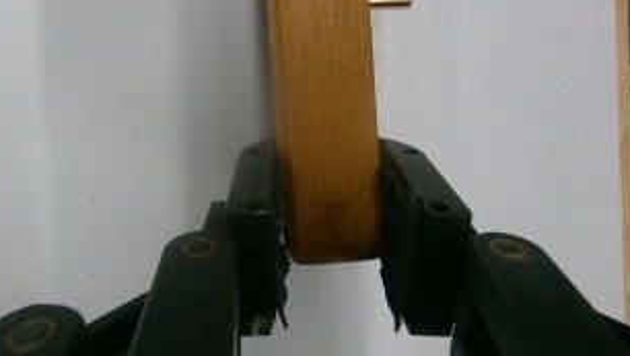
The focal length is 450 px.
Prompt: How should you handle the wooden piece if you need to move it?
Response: Keep a firm, even grip on its flat sides and move slowly, since the rest of it extends out of view and could swing or bump something.

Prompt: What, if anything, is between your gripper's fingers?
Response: A brown wooden bar or block.

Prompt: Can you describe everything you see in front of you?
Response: My two dark gripper fingers are closed around the end of a smooth brown wooden piece with rounded corners, which runs out of the top of the view. Beneath it is a plain whitish surface, with a small bit of something gold-coloured near the top and a strip of light brown along the right edge.

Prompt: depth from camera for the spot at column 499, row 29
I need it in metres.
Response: 0.276

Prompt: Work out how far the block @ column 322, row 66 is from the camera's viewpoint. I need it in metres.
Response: 0.103

